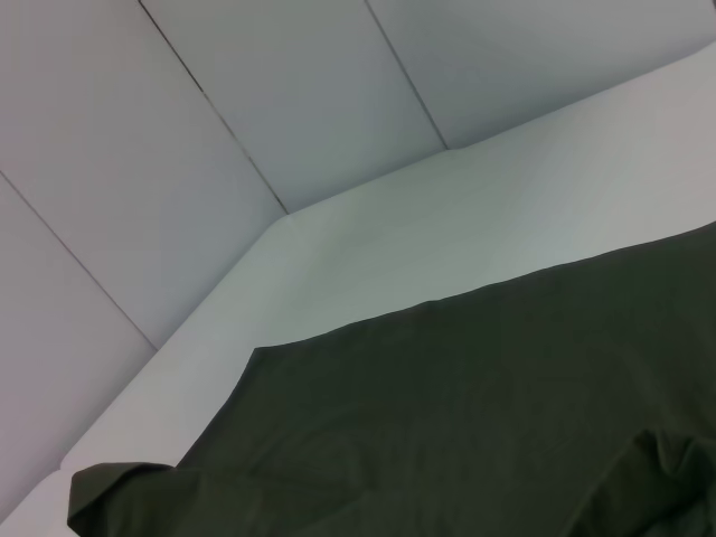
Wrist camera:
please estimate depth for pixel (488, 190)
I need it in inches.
about 32.1 in
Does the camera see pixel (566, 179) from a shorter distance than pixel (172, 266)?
yes
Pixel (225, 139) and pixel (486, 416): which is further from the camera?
pixel (225, 139)
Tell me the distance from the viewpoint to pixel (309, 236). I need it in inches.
about 42.7 in
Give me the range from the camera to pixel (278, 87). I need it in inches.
about 44.0 in
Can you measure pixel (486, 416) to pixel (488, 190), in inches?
about 15.6 in
